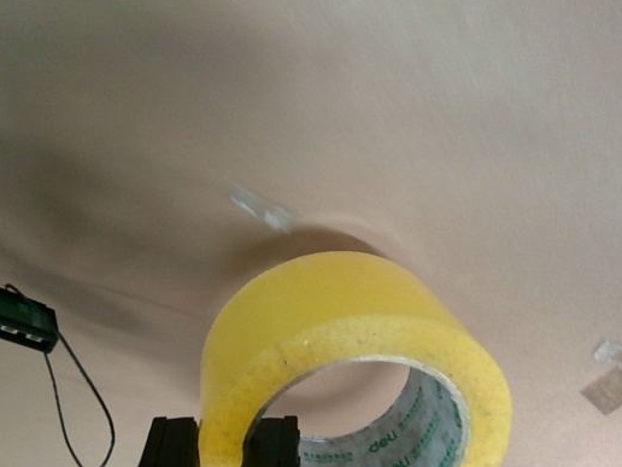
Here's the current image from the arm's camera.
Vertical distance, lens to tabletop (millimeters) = 189
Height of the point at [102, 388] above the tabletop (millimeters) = 0
